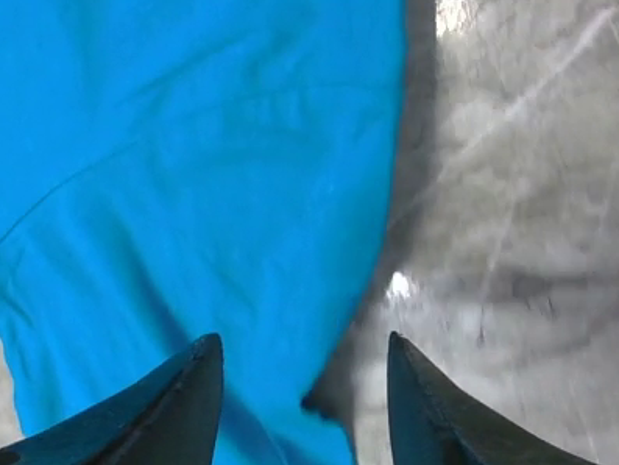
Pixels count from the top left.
So which is further, the spot at [534, 192] or the spot at [253, 397]? Reply in plain English.
Farther: the spot at [253, 397]
How much distance lies between the spot at [253, 397] and the spot at [28, 448], point to point? Round it. Reply in plain English.
Somewhere around 13 cm.
I need to know which of the spot at [28, 448] and the spot at [552, 214] is farther from the camera. Reply in plain English.
Probably the spot at [552, 214].
The spot at [552, 214] to the spot at [78, 14], how far? Round it. Reply in plain English.
About 16 cm.
Give the depth of the spot at [78, 14] relative to the camera. Round it. Reply in plain English.
The depth is 20 cm.
How far is the spot at [63, 2] from me, looking through this camera? Round it. Reply in plain English.
I'd estimate 20 cm.
How far away from the viewer does the spot at [438, 194] sit? Round it. Reply in plain English.
Approximately 17 cm.
